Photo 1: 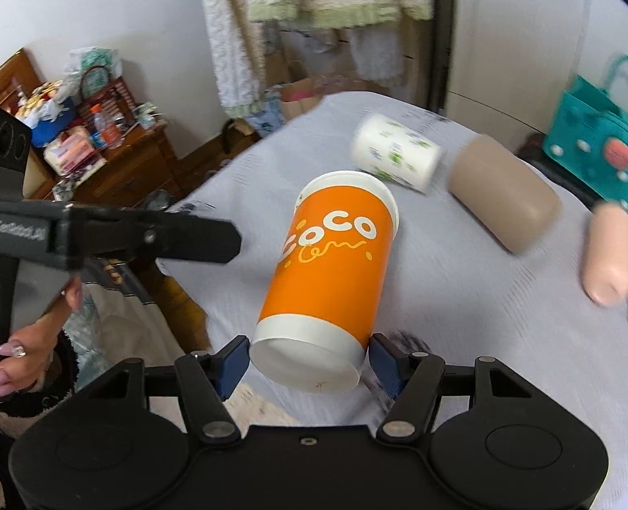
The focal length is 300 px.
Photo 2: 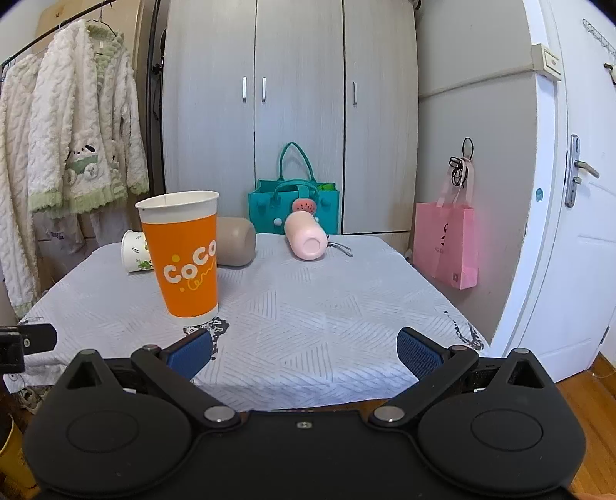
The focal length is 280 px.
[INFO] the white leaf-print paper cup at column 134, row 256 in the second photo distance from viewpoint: 39 centimeters.
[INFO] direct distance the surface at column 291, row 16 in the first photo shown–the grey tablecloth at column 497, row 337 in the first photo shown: 63 centimeters.
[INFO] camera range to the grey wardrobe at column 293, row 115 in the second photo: 98 centimeters.
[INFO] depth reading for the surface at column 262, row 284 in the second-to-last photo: 26 centimeters.
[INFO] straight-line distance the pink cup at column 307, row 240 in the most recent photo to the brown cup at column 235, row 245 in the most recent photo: 12 centimeters.
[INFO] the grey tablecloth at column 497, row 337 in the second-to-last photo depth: 22 centimeters.
